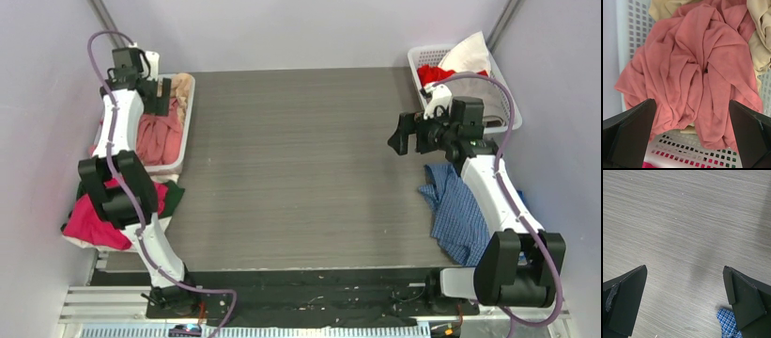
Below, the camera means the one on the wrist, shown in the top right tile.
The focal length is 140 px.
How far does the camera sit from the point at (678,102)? Depth: 25.4cm.
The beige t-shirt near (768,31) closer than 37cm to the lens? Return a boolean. True
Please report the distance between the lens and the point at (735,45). About 19.3cm.
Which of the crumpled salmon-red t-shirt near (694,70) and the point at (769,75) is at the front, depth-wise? The point at (769,75), by the look of it.
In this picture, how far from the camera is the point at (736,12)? Estimated at 19.0cm.
